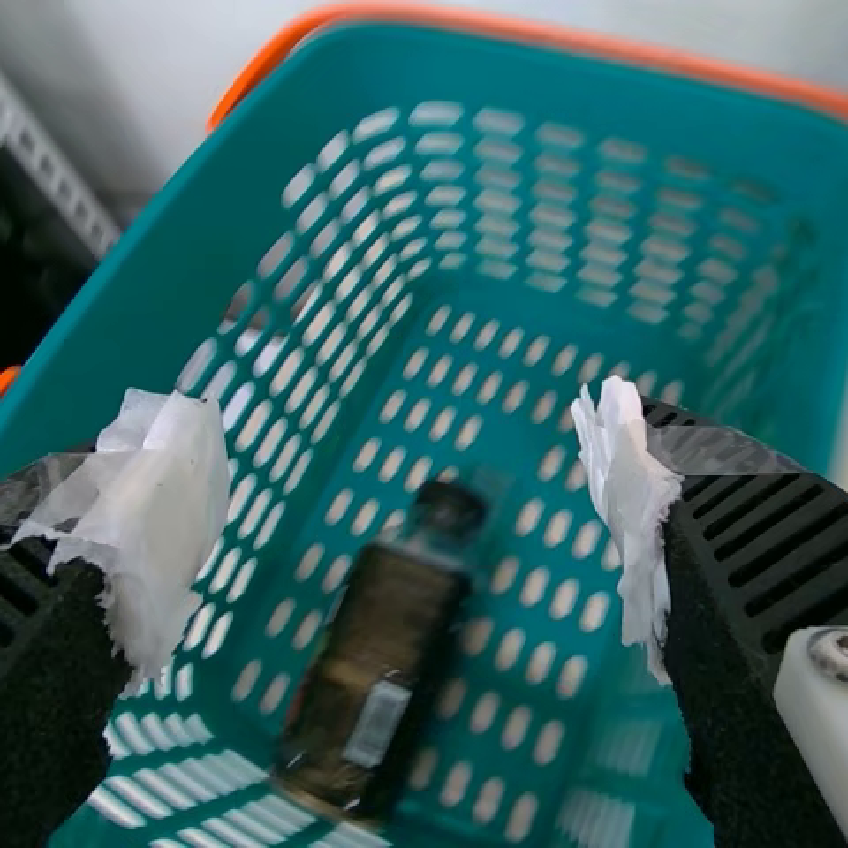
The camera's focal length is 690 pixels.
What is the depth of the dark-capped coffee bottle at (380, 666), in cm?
32.3
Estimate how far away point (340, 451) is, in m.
0.436
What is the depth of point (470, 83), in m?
0.320
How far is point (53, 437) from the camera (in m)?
0.251
